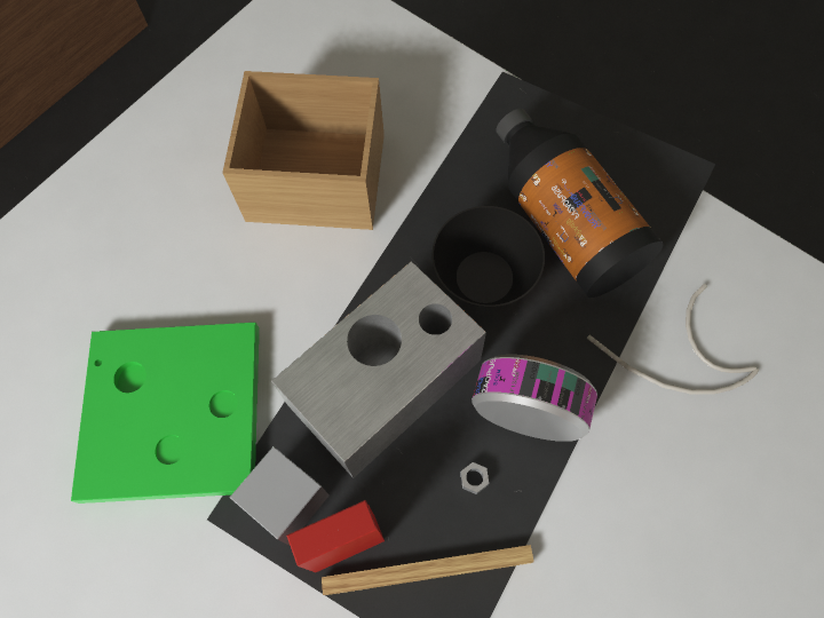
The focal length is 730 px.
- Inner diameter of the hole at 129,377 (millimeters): 25
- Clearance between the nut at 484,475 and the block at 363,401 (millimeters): 53
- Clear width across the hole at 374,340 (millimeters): 39
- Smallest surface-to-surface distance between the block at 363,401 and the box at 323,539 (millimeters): 31
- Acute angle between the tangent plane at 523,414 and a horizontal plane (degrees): 90
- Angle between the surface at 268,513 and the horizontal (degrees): 0
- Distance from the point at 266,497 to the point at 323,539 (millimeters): 65
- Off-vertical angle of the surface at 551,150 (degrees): 82
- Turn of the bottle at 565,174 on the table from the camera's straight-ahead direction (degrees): 27
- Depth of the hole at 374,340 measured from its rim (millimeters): 61
